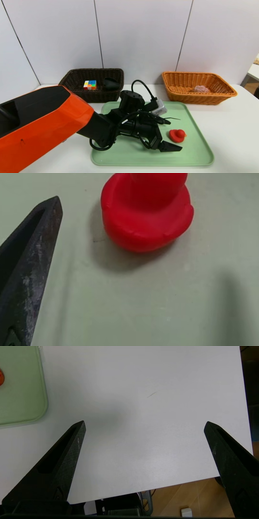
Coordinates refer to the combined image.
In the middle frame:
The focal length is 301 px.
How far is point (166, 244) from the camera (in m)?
0.16
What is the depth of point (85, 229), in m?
0.16
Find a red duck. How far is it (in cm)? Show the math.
Position in the image: (147, 211)
Edges: (101, 204), (188, 192)
Apparent size = √((188 - 101)² + (204 - 192)²) = 88 px
Real size ≈ 4.4 cm
Depth = focal length × real size / apparent size = 301 × 4.4 / 88 = 15.1 cm
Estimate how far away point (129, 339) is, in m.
0.13
